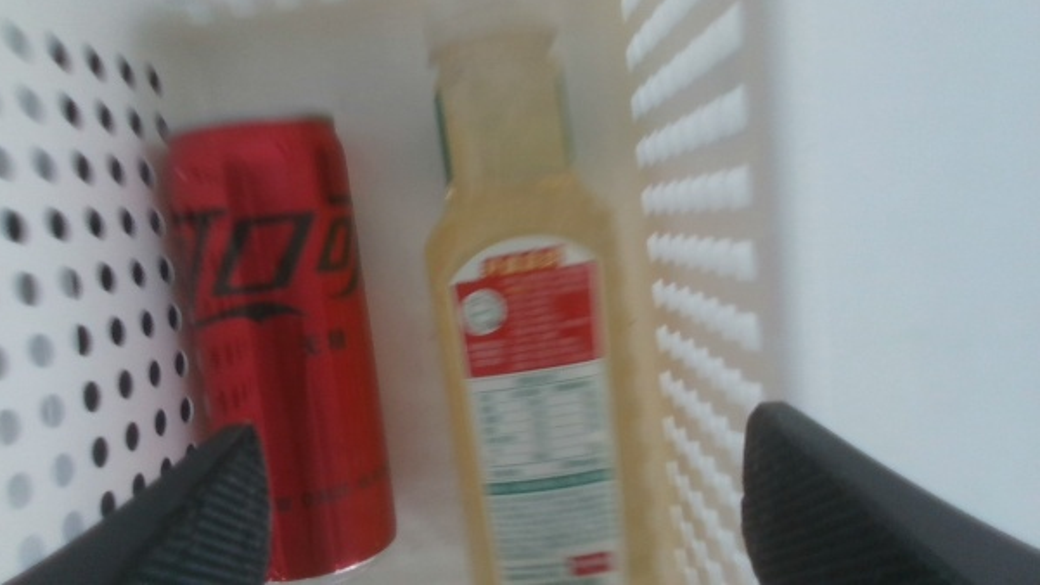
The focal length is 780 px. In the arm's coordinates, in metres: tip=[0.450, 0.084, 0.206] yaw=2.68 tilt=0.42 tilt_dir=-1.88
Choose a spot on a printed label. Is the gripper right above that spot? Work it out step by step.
Printed label: at (539, 343)
Spot straight below the gripper: (532, 391)
Gap right in the image ~ 0.003 m
Gap up in the image ~ 0.013 m
Image right, in the arm's axes = (cos(yaw), sin(yaw)) = (cos(2.68), sin(2.68)) = (-0.895, 0.445)
Image up, in the arm's axes = (-sin(yaw), cos(yaw)) = (-0.445, -0.895)
Move = gap right * image right + gap up * image up = 0.003 * (-0.895, 0.445) + 0.013 * (-0.445, -0.895) = (-0.008, -0.010) m
Goal = tip + move = (0.450, 0.084) + (-0.008, -0.010) = (0.442, 0.074) m
Distance to move = sqrt((-0.008)**2 + (-0.010)**2) = 0.013 m
Lined up (within 0.02 m)? 0.013 < 0.02, so yes
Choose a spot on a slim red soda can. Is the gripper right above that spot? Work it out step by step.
Slim red soda can: at (288, 333)
Spot straight below the gripper: (532, 391)
Gap right in the image ~ -0.069 m
Gap up in the image ~ 0.018 m
Image right, in the arm's axes = (cos(yaw), sin(yaw)) = (cos(2.68), sin(2.68)) = (-0.895, 0.445)
Image up, in the arm's axes = (-sin(yaw), cos(yaw)) = (-0.445, -0.895)
Move = gap right * image right + gap up * image up = -0.069 * (-0.895, 0.445) + 0.018 * (-0.445, -0.895) = (0.054, -0.047) m
Goal = tip + move = (0.450, 0.084) + (0.054, -0.047) = (0.504, 0.037) m
Distance to move = sqrt(0.054**2 + (-0.047)**2) = 0.072 m
Lined up (within 0.02 m)? 0.072 >= 0.02, so no
